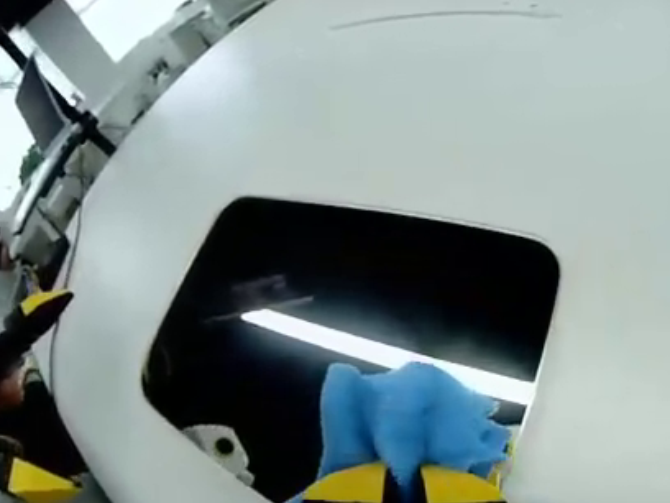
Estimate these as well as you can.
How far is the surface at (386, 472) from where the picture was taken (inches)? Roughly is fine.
around 4 inches
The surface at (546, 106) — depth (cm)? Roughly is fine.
around 19 centimetres
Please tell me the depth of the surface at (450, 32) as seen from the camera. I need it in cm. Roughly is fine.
around 30 centimetres
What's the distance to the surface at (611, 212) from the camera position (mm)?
around 136 millimetres
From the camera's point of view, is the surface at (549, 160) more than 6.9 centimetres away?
yes
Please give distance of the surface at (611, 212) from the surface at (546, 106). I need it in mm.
around 99 millimetres
